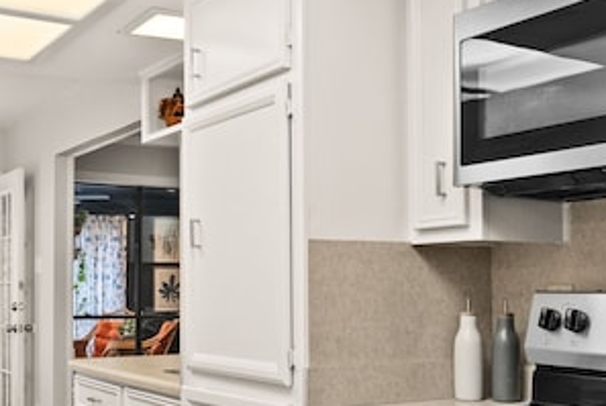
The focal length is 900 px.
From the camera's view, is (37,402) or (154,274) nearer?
(37,402)

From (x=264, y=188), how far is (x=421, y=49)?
21.7 inches

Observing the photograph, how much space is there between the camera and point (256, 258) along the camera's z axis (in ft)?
8.10

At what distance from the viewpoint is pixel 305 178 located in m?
2.31

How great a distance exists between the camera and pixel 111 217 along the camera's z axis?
8.57m

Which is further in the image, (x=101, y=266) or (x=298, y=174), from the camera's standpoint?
(x=101, y=266)

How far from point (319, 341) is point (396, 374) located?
262mm

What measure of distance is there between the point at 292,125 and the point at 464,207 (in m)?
0.48

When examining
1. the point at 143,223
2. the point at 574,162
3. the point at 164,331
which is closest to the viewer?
the point at 574,162

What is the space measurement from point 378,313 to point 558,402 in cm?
50

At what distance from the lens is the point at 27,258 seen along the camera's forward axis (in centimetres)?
603

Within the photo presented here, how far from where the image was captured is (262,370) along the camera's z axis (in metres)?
2.39

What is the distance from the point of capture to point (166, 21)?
139 inches

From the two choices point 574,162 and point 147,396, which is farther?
point 147,396

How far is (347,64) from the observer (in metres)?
2.42

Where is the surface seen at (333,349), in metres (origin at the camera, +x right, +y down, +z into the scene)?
(0.08, 0.38, 2.32)

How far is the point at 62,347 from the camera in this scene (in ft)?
18.7

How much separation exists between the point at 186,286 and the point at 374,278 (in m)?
0.68

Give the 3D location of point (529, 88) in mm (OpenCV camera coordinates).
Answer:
(488, -243, 2044)

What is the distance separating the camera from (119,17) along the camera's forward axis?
11.2 feet

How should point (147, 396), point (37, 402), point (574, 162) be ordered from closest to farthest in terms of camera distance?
1. point (574, 162)
2. point (147, 396)
3. point (37, 402)

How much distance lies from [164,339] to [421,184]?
4780 millimetres

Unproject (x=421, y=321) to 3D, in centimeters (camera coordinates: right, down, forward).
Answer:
(32, 33, 248)
